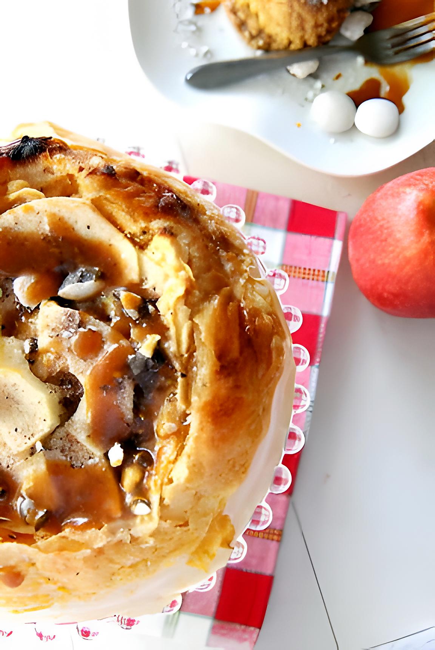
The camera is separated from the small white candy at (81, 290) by 13.8 inches.
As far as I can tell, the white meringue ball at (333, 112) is 19.1 inches from the camera.
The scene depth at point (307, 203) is 19.7 inches.
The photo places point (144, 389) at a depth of 13.7 inches.
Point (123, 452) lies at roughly 13.6 inches from the camera.
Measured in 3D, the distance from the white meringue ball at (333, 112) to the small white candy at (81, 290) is 8.1 inches.
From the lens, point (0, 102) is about 20.3 inches away.
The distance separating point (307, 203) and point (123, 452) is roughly 8.4 inches.
